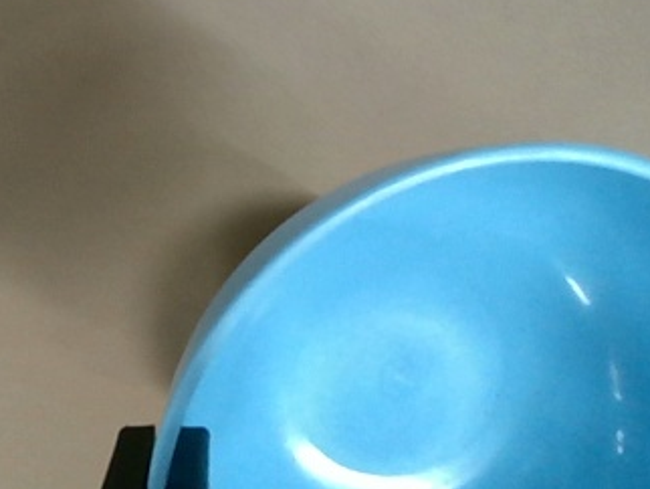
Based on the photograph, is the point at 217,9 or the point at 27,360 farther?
the point at 27,360

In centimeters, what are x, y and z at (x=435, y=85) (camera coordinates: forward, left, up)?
(37.3, -5.1, 7.5)

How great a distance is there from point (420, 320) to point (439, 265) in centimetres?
1.5

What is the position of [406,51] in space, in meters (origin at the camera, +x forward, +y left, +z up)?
(0.359, -0.037, 0.088)

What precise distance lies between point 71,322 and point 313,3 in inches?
7.40

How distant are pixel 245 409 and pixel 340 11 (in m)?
0.212

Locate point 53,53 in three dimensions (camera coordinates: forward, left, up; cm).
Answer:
(30.5, 11.1, 7.8)

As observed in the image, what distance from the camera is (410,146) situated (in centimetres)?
38.5

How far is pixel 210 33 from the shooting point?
12.76 inches

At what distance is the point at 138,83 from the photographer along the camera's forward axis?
324 millimetres

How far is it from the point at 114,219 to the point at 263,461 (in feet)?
0.639

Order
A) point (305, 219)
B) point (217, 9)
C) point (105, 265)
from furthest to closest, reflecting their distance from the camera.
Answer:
1. point (105, 265)
2. point (217, 9)
3. point (305, 219)

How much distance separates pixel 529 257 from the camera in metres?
0.180

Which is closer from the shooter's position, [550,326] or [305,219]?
[305,219]

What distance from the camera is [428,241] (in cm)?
17.8

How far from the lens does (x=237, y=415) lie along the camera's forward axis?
18.0cm

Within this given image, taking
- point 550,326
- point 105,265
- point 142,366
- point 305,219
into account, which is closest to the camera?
point 305,219

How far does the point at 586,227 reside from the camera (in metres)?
0.170

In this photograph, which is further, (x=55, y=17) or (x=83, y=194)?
(x=83, y=194)

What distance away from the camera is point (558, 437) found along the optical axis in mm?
197

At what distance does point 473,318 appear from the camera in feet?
0.622

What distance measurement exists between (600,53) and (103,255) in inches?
10.21
